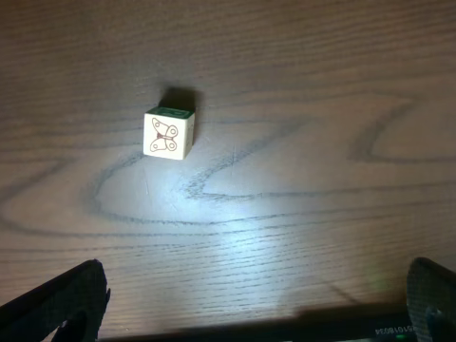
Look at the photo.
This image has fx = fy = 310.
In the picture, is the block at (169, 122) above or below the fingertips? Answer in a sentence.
In the picture, the block at (169, 122) is above the fingertips.
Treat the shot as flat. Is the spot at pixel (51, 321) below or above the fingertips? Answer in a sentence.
In the shot, the spot at pixel (51, 321) is below the fingertips.
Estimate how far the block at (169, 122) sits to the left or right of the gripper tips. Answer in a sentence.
The sideways correction needed to align the end effector with the block at (169, 122) is 5.7cm to the left.
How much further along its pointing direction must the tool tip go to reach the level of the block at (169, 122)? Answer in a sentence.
The axial distance from the jaws to the block at (169, 122) is 13.4cm.
